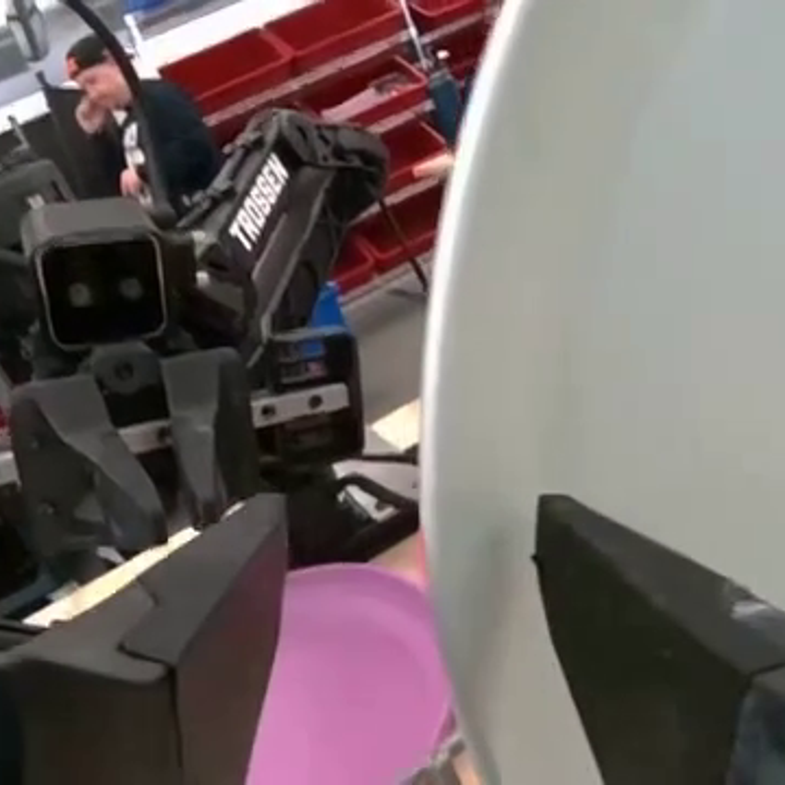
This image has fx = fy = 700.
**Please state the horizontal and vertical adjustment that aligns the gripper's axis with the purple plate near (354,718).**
0.6 cm left; 19.3 cm down.

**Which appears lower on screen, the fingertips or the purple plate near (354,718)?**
The purple plate near (354,718).

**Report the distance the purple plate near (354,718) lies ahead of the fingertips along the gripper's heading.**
15.0 cm forward.

